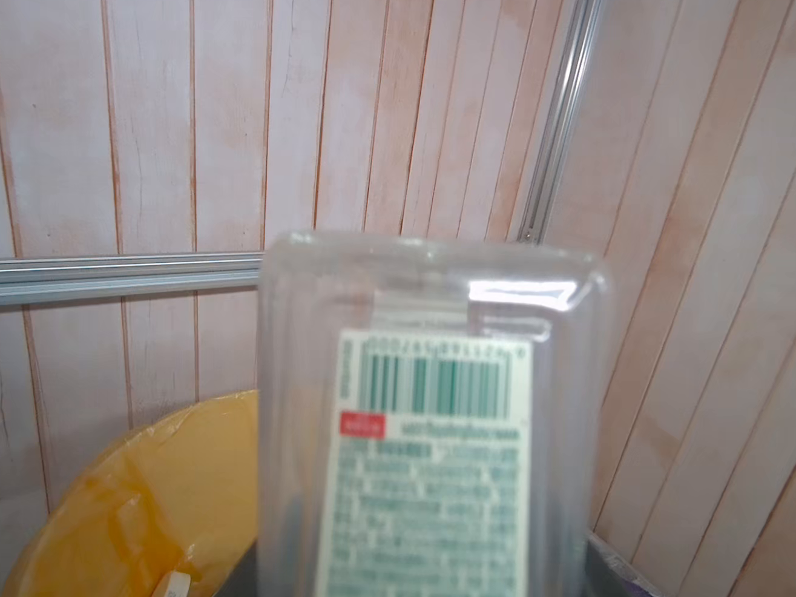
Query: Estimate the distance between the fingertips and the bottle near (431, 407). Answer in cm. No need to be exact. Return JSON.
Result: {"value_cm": 5}
